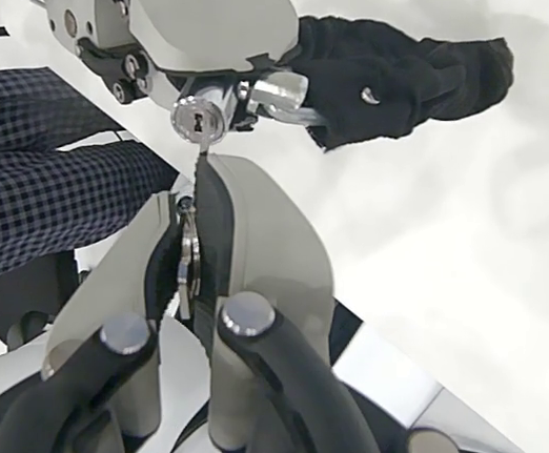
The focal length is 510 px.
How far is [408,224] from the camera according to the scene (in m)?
0.466

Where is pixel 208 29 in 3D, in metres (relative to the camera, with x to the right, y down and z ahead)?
(-0.021, -0.063, 0.152)

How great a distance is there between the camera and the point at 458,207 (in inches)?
17.27

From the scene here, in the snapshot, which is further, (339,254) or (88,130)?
(88,130)

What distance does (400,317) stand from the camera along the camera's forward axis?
50.3cm

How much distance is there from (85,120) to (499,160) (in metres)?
0.796

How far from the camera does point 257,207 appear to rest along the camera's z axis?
0.106 m

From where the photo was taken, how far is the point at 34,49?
65.1 cm

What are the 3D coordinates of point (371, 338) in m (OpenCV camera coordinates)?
(0.149, 0.173, 0.825)

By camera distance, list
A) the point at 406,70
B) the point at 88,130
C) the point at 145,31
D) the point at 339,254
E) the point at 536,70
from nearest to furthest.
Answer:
1. the point at 145,31
2. the point at 406,70
3. the point at 536,70
4. the point at 339,254
5. the point at 88,130

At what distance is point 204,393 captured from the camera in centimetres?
57.1

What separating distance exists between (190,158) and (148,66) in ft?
1.268

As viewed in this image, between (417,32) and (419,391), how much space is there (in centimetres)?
61.8

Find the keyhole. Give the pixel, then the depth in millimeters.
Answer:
(198, 121), 154 millimeters

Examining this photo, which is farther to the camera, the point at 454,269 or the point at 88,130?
the point at 88,130

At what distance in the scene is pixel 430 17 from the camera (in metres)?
0.397

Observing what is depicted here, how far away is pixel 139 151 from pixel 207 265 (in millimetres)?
1022

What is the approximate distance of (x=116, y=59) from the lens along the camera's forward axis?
19.2 centimetres
